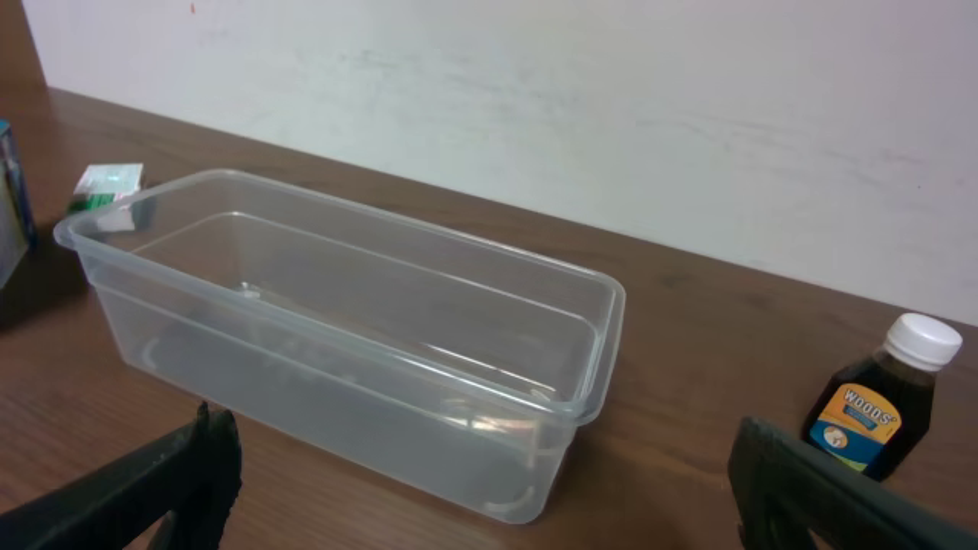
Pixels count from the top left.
Operator: do i go right to grab the white cap at (923, 341)? (yes/no)
Robot: Yes.
Operator: how far forward along the tool axis is the white cap at (923, 341) relative to the finger tips
Tell me briefly.
Robot: Something like 157 millimetres.
